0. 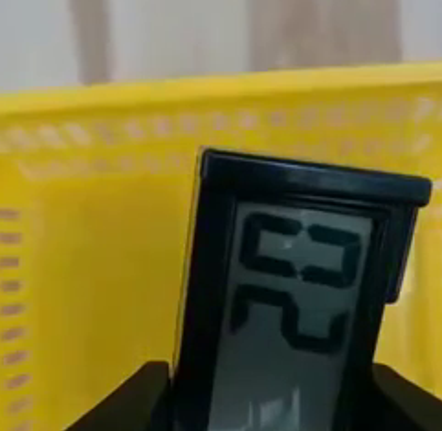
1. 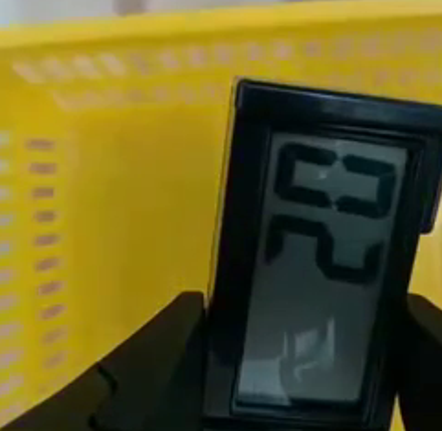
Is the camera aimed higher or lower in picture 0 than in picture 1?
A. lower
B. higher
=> B
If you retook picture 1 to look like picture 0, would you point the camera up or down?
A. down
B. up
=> B
